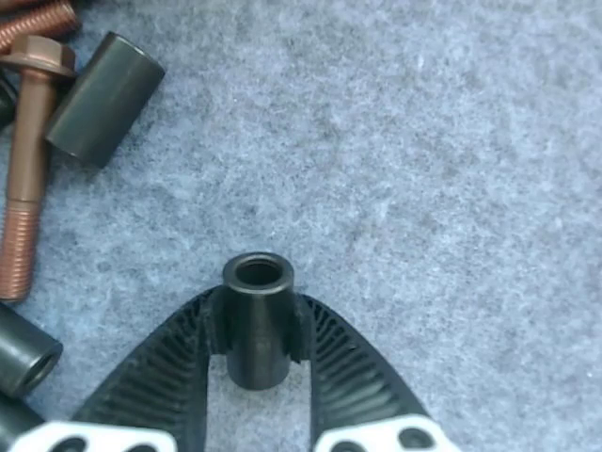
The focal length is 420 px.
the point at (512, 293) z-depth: 13 cm
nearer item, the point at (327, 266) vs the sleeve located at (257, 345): the sleeve located at (257, 345)
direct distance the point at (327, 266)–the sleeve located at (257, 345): 3 cm
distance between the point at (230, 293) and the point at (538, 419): 10 cm
